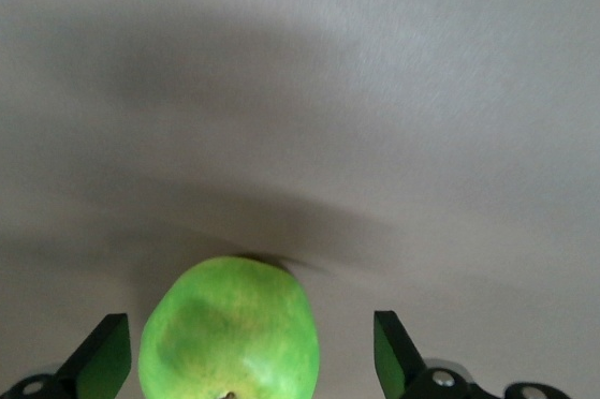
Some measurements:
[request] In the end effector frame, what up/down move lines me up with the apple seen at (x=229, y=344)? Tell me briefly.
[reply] Around 0.4 centimeters down, I think.
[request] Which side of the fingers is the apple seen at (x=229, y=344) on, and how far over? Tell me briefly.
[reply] Estimate: 0.8 centimeters left.
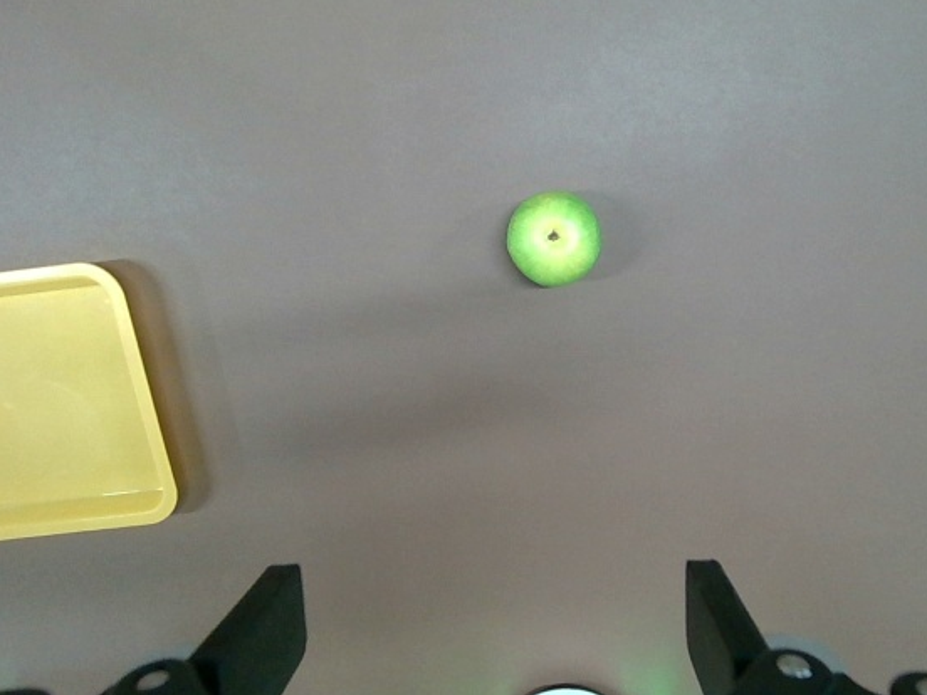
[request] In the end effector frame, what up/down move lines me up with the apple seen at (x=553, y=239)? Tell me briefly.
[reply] Around 9.7 centimeters up, I think.
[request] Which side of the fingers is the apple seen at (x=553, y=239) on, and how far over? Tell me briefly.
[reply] Estimate: 2.7 centimeters right.
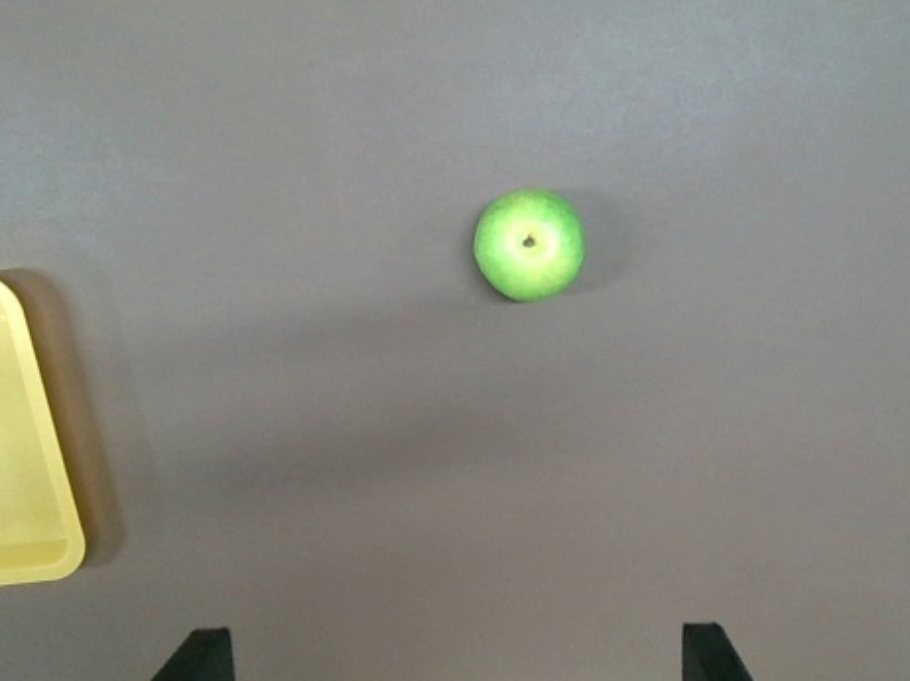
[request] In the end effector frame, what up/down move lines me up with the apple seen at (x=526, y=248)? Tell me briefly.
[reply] Around 9.6 centimeters up, I think.
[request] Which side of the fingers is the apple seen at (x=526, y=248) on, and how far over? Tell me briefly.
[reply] Estimate: 2.7 centimeters right.
